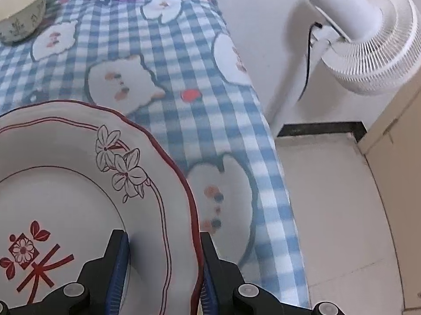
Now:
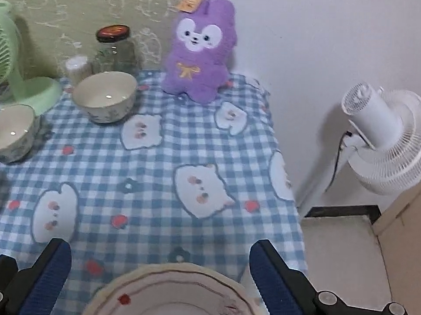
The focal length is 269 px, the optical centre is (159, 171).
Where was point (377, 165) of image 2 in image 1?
[356, 59]
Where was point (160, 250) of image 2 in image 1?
hidden
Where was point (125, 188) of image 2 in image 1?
[30, 101]
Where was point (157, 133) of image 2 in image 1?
[71, 37]
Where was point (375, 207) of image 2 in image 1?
[360, 123]
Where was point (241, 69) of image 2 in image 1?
out of view
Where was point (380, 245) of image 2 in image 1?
[368, 164]
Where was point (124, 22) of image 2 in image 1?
out of view
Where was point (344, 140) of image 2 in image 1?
[313, 33]
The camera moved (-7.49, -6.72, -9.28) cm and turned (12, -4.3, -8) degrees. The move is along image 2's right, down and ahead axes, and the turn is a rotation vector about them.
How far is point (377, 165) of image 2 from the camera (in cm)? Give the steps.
Match in image 1: (356, 59)
Lens distortion: too large to triangulate
Estimated depth ≈ 48.6 cm
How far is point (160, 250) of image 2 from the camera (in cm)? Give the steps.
Match in image 1: hidden, so can't triangulate
Estimated depth ≈ 34.2 cm
